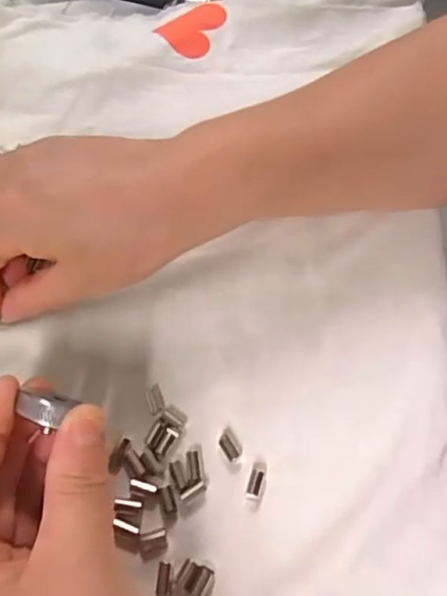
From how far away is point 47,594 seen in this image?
7.14 inches

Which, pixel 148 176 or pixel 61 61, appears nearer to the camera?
pixel 148 176

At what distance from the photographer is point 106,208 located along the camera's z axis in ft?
0.767

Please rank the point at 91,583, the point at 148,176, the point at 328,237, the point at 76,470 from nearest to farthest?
1. the point at 91,583
2. the point at 76,470
3. the point at 148,176
4. the point at 328,237

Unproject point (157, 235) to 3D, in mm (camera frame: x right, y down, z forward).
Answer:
(-27, -26, 241)

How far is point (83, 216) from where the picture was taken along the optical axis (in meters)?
0.232

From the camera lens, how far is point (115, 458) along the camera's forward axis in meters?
0.259

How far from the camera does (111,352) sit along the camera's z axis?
0.907ft

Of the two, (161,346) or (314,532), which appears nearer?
(314,532)

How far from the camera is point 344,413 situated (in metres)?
0.262

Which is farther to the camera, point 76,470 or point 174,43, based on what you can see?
point 174,43

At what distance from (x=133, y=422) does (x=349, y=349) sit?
0.100 meters

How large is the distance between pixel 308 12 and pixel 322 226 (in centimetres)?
15.8

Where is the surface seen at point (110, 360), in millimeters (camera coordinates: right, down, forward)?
(-52, 27, 275)

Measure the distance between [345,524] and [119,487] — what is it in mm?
90

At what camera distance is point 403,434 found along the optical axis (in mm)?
257

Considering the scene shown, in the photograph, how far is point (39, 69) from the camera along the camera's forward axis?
13.31 inches

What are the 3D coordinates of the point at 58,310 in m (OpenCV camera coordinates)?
(-0.076, 0.005, 0.273)

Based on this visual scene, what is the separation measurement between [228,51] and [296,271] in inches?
6.05

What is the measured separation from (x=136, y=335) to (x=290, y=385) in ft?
0.240

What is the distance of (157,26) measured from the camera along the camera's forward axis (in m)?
0.362

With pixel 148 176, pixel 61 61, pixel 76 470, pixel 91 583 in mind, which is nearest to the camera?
pixel 91 583

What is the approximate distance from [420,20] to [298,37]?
82 millimetres
